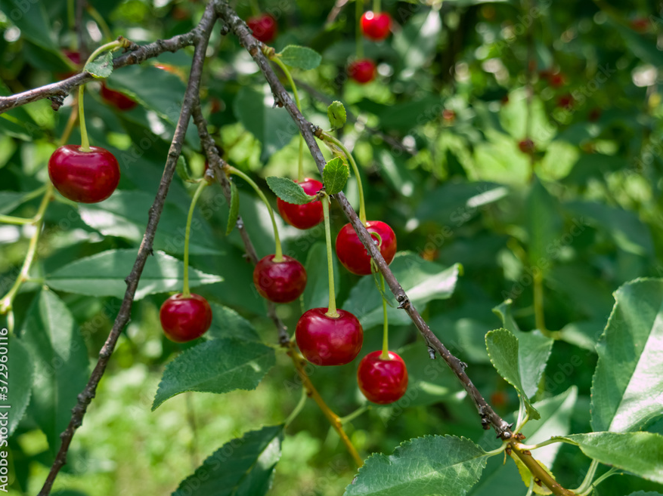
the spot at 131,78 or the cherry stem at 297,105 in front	cherry stem at 297,105
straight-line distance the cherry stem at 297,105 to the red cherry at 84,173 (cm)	6
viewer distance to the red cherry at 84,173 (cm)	20
